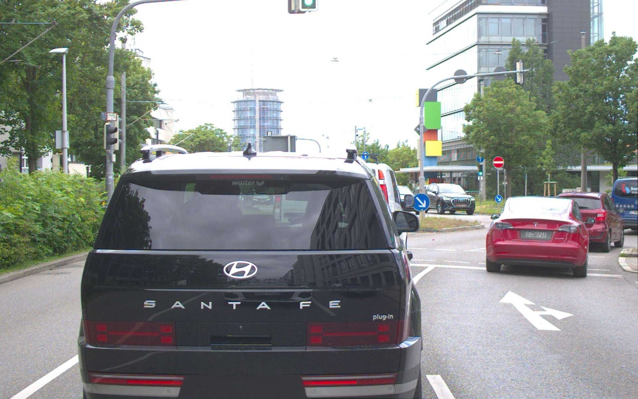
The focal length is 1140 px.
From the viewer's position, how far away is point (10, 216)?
19105 millimetres

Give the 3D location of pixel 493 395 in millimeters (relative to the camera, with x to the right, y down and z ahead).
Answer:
(1292, 1457, 8350)

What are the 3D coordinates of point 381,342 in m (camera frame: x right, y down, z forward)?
(0.31, 0.69, 5.40)

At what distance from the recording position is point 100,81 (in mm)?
62171

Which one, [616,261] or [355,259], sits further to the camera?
[616,261]

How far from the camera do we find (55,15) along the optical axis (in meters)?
42.5

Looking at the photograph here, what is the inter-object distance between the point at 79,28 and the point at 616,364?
38880mm

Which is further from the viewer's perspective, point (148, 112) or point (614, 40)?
point (148, 112)

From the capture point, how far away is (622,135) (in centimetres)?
6214

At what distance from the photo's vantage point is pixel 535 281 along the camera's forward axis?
19.3 metres

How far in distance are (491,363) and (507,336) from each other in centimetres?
203

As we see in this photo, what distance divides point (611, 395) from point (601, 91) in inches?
2250

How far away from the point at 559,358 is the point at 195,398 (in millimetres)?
5401

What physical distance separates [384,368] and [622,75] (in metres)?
59.9

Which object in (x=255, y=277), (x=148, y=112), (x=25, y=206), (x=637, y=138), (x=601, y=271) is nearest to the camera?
(x=255, y=277)

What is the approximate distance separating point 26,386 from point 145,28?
158ft

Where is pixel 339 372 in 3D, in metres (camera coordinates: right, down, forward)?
(0.11, 0.83, 5.39)

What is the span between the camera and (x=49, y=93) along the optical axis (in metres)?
47.3

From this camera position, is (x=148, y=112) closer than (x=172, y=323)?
No

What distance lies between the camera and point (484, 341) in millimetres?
11176

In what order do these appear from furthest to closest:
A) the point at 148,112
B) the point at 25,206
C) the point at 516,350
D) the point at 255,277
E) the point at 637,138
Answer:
the point at 148,112, the point at 637,138, the point at 25,206, the point at 516,350, the point at 255,277

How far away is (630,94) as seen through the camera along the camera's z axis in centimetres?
6259

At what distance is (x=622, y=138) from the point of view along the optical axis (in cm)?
6549
